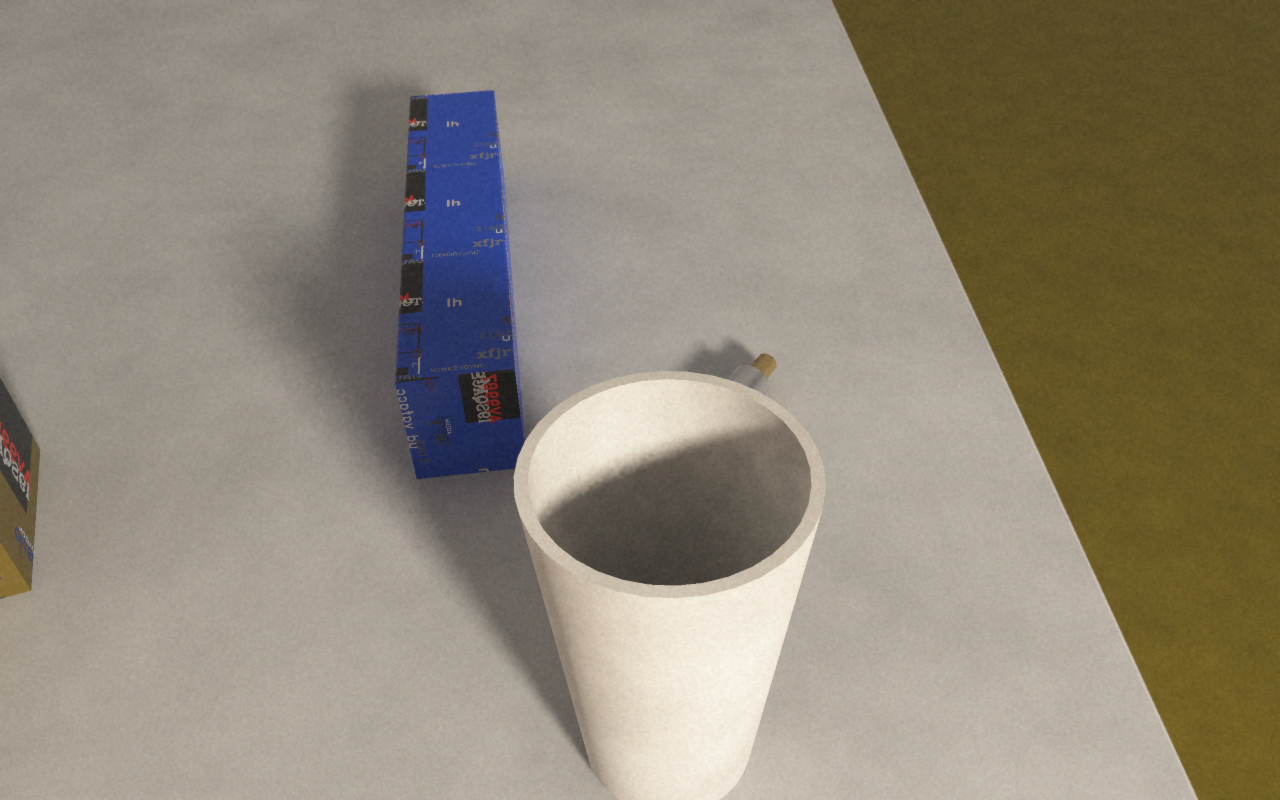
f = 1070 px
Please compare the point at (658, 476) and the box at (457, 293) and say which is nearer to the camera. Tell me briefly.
Should be the point at (658, 476).
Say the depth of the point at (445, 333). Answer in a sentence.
The point at (445, 333) sits about 14.2 inches away.
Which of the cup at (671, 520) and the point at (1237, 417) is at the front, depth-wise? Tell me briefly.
The cup at (671, 520), it seems.
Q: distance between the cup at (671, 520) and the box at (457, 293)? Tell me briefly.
5.6 inches or so.
